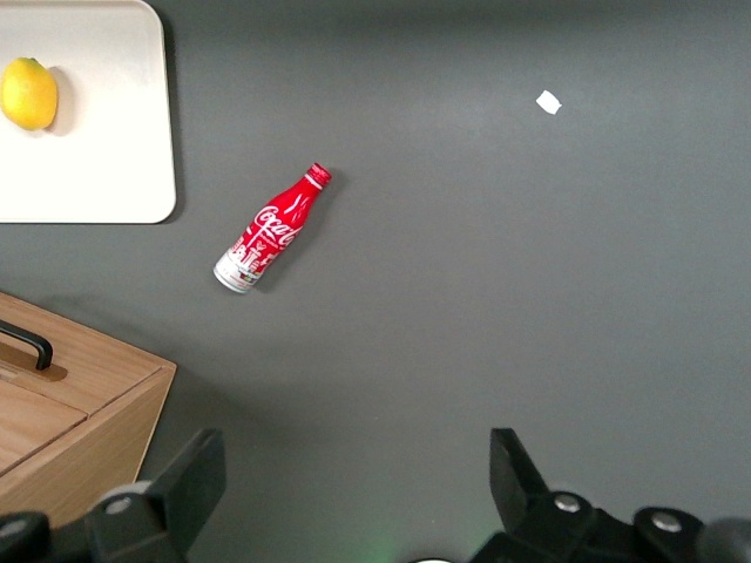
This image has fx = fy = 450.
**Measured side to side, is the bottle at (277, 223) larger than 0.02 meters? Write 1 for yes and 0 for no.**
1

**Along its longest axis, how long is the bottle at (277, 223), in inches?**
Approximately 7.3 inches.

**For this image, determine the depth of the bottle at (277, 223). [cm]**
53.8 centimeters.

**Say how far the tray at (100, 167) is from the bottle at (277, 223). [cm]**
Just about 25.7 centimeters.

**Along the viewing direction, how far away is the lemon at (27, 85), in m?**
Somewhere near 0.520 meters.

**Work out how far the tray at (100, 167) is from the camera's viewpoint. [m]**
I'd say 0.580 meters.

